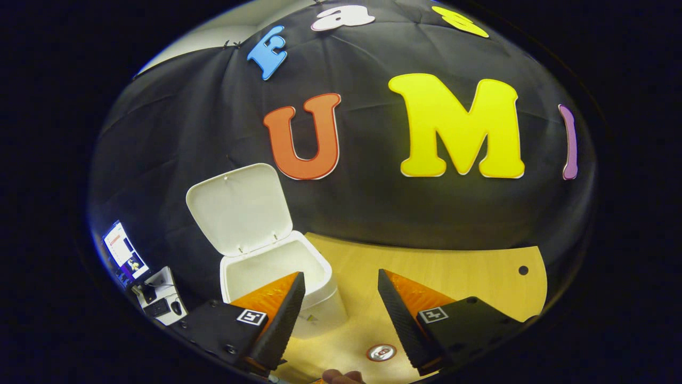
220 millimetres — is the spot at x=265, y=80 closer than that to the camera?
No

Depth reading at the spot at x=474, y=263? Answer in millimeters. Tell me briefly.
The camera is separated from the spot at x=474, y=263 by 423 millimetres.

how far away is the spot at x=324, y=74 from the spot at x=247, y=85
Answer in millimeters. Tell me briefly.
The estimated distance from the spot at x=324, y=74 to the spot at x=247, y=85 is 399 millimetres.

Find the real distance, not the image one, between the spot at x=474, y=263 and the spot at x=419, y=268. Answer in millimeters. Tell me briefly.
The Euclidean distance from the spot at x=474, y=263 to the spot at x=419, y=268 measures 218 millimetres.

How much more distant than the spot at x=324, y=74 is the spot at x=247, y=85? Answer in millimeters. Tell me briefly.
Measured from the camera, the spot at x=247, y=85 sits behind the spot at x=324, y=74 by 115 millimetres.

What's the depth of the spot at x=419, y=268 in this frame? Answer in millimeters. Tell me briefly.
The range from the camera to the spot at x=419, y=268 is 489 millimetres.

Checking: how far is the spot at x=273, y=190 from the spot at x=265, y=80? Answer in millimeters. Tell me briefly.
Between the spot at x=273, y=190 and the spot at x=265, y=80, the distance is 555 millimetres.

